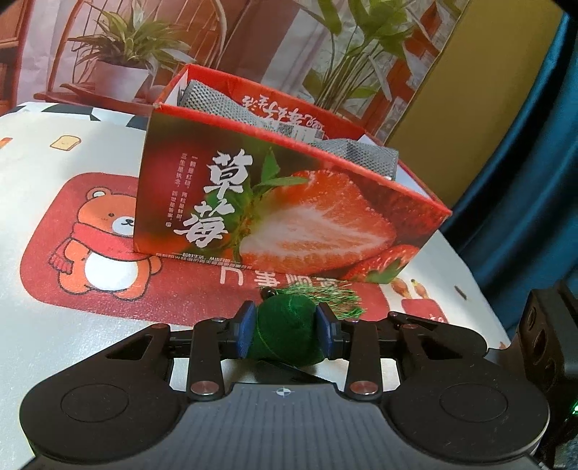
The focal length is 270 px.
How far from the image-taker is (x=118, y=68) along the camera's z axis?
0.417 metres

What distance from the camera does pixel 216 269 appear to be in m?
0.232

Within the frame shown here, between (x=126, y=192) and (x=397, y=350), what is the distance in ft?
0.916

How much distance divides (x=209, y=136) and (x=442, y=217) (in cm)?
24.7

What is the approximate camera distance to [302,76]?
1.773ft

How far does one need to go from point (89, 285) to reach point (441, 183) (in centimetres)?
82.8

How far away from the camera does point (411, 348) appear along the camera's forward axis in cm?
7.7

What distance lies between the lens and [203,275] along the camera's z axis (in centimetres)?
22.1

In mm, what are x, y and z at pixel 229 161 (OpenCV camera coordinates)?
(-36, -54, 167)

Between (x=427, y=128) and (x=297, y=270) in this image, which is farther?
(x=427, y=128)

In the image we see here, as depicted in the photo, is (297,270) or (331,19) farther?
(331,19)

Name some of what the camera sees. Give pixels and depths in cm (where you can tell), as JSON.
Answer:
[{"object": "blue curtain", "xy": [535, 163]}, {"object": "green tassel", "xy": [325, 295]}, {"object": "strawberry box", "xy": [275, 217], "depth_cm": 20.9}, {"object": "dark green felt sachet", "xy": [289, 333], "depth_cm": 14.7}]

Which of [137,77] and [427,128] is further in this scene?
[427,128]

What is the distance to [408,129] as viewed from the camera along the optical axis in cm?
65.9

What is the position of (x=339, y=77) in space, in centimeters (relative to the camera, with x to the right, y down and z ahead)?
(13.0, -39.6, 55.1)

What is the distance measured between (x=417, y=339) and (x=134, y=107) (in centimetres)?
66.4

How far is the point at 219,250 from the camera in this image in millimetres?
221

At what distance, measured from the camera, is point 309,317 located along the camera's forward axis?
14.8 centimetres
